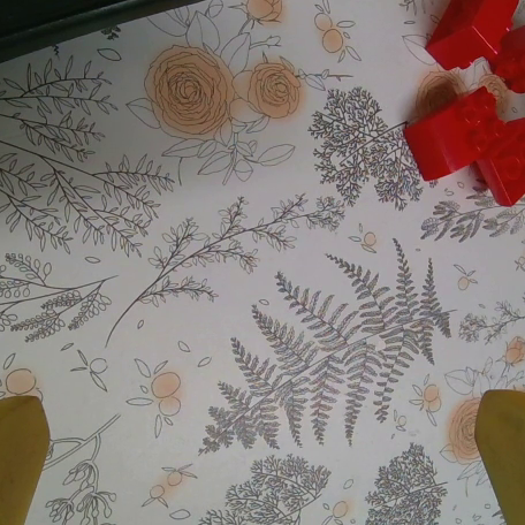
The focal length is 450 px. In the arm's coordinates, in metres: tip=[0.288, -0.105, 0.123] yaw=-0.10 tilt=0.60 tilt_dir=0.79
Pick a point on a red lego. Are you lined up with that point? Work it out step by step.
Red lego: at (474, 23)
Going straight down, the gripper lands at: (158, 330)
Error right in the image ≈ 0.150 m
Error up in the image ≈ 0.146 m
Image right, in the arm's axes = (cos(yaw), sin(yaw)) = (cos(-0.10), sin(-0.10)) = (0.995, -0.100)
Image up, in the arm's axes = (-sin(yaw), cos(yaw)) = (0.100, 0.995)
Move = error right · image right + error up · image up = 0.150 · (0.995, -0.100) + 0.146 · (0.100, 0.995) = (0.164, 0.130) m
Target = tip + move = (0.288, -0.105) + (0.164, 0.130) = (0.452, 0.025) m
Distance to move = √(0.164² + 0.130²) = 0.209 m
Lined up (within 0.02 m)? 0.209 ≥ 0.02, so no
